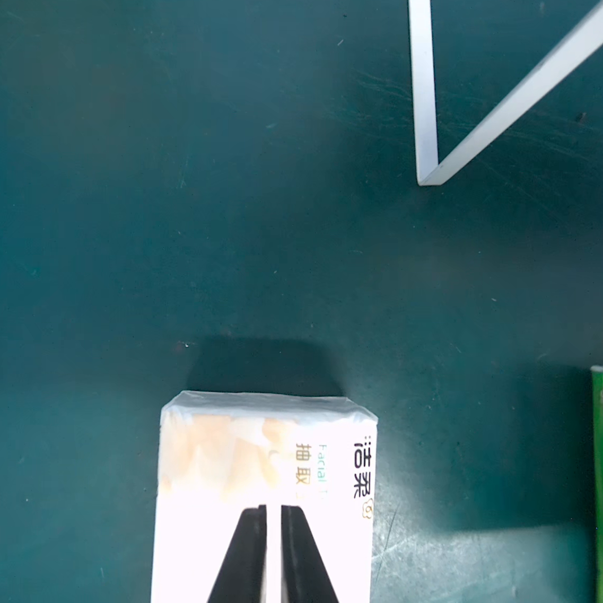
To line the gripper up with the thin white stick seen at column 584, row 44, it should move 8.3 centimeters to the right and 10.3 centimeters up.
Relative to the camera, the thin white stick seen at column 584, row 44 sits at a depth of 9.5 centimeters.
